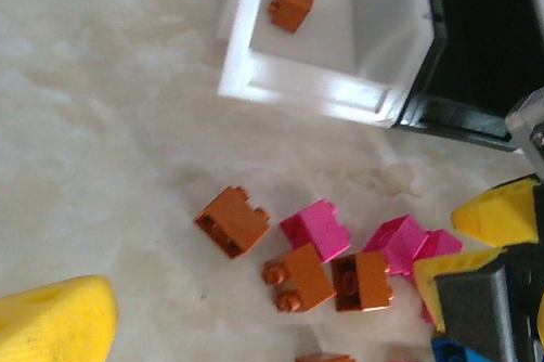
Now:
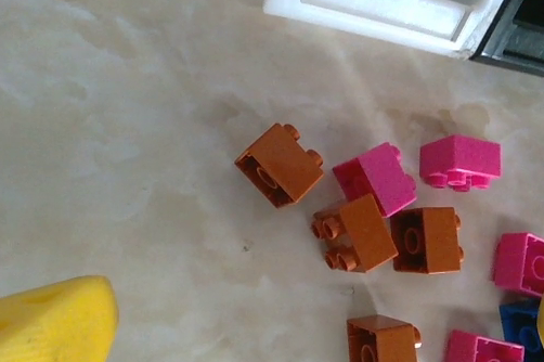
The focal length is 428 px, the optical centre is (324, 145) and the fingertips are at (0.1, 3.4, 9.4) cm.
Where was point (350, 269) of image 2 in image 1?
[295, 309]
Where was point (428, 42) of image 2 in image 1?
[357, 115]
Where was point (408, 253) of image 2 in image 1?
[346, 294]
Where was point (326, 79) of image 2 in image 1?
[272, 147]
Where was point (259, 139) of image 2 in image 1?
[214, 200]
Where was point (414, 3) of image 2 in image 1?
[343, 84]
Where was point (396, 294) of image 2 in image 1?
[338, 332]
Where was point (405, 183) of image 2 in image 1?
[340, 233]
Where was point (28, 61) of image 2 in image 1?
[12, 139]
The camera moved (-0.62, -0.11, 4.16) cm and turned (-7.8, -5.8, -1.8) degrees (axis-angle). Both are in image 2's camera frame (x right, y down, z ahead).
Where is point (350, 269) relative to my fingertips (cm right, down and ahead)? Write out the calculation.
Same point in image 1: (295, 309)
Lens distortion: small
With the camera's turn undone = (295, 309) rotated by (7.8, 5.8, 1.8) degrees = (335, 245)
Parallax in y = 245 - 269 = -24 px
Pixels from centre = 245 - 145 = 100 px
Depth = (focal length * move down - pixels from centre * move ahead) / parallax = (428 * (-0.11) - 100 * 4.16) / (-24) = (-47.08 - 416) / (-24) = -463.08 / (-24) = 19.3 cm
Right of the camera = (x - centre x) * depth / focal length = (350 - 324) * 19.3 / 428 = 1.2 cm
Down from the camera = (y - centre y) * depth / focal length = (269 - 145) * 19.3 / 428 = 5.6 cm
From the fingertips = (right, down, depth) - fingertips = (1.2, 5.6, 19.3) - (0.1, 3.4, 9.4) = (1.1, 2.2, 9.9) cm
Between the fingers? no
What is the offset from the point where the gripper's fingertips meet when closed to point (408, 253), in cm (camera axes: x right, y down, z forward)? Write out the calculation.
Same point in image 1: (346, 294)
Lens distortion: small
With the camera's turn undone = (346, 294) rotated by (7.8, 5.8, 1.8) degrees = (385, 234)
Parallax in x = 385 - 408 = -23 px
Pixels from centre = 385 - 324 = 61 px
Depth = (focal length * move right - pixels from centre * move ahead) / parallax = (428 * (-0.62) - 61 * 4.16) / (-23) = (-265.36 - 253.76) / (-23) = -519.12 / (-23) = 22.6 cm
Right of the camera = (x - centre x) * depth / focal length = (408 - 324) * 22.6 / 428 = 4.4 cm
Down from the camera = (y - centre y) * depth / focal length = (253 - 145) * 22.6 / 428 = 5.7 cm
From the fingertips = (right, down, depth) - fingertips = (4.4, 5.7, 22.6) - (0.1, 3.4, 9.4) = (4.3, 2.3, 13.2) cm
Between the fingers? no
